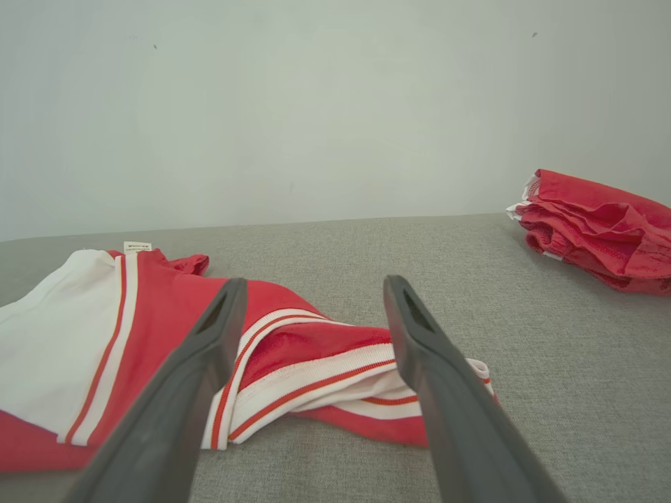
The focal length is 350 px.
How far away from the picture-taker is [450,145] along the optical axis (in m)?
0.565

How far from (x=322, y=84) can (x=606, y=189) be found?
1.335ft

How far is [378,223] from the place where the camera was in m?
0.435

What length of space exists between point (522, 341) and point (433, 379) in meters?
0.190

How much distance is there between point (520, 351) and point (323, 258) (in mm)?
194

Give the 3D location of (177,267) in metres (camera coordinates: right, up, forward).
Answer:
(-0.146, -0.015, 0.306)

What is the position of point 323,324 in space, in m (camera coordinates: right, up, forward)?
(-0.007, -0.042, 0.193)

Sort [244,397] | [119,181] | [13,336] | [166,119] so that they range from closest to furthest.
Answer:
[244,397] → [13,336] → [166,119] → [119,181]

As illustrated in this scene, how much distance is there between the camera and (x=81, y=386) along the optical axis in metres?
0.186

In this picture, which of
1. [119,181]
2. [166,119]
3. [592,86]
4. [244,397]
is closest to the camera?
[244,397]

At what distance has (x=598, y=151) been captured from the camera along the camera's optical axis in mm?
545

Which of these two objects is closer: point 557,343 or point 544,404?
point 544,404

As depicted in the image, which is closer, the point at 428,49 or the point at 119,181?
the point at 428,49

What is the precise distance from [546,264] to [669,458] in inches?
7.05

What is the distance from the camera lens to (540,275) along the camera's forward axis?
29.2cm

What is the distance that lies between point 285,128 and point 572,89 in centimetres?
44.0

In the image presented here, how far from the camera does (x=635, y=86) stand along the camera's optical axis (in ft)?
1.645

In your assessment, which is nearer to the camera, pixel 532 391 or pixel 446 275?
pixel 532 391

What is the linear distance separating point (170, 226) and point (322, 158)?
0.340 metres

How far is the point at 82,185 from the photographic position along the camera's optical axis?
0.657 meters

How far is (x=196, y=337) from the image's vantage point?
0.082 meters

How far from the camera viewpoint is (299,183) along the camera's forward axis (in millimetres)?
616

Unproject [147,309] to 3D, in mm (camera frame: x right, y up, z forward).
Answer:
(-136, -42, 237)
